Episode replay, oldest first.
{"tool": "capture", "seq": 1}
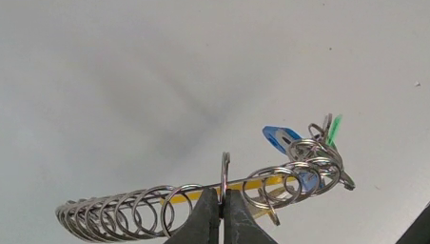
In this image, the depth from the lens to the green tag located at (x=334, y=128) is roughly 0.342 meters.
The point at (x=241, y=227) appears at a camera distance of 0.102 meters.
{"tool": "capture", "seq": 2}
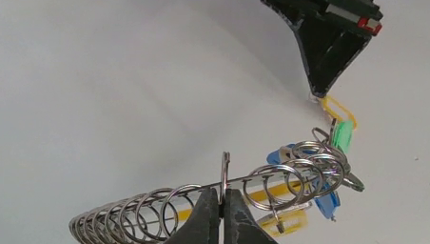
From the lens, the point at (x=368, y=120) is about 0.420 meters away.
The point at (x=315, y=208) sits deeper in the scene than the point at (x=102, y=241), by 0.206 meters.
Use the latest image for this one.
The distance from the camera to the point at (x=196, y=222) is 0.107 meters.
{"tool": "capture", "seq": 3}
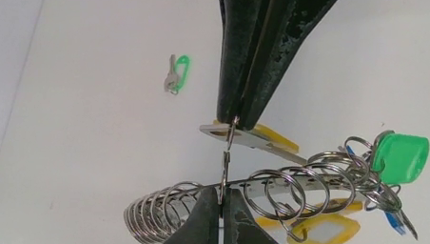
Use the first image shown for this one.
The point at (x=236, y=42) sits 0.370 meters from the camera.
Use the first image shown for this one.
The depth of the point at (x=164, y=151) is 0.355 meters.
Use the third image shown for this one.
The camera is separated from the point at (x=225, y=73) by 0.114 meters.
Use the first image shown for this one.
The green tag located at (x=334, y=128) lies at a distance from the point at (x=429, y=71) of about 0.097 meters.
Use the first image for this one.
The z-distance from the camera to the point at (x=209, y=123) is 0.357 meters.
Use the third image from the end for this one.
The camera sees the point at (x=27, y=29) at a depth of 0.392 meters.
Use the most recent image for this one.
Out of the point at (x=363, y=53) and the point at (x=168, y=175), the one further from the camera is the point at (x=168, y=175).
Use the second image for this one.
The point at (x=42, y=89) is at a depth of 0.456 meters.
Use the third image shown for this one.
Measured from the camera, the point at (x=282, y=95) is 0.456 meters away.
